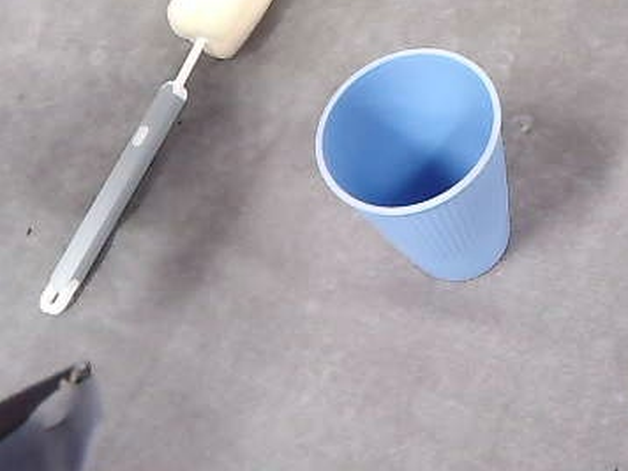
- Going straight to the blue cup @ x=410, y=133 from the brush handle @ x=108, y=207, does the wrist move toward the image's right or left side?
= right
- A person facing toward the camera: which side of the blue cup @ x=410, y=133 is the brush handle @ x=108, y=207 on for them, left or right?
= right
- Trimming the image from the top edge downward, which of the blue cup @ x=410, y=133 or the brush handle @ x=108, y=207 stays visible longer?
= the brush handle
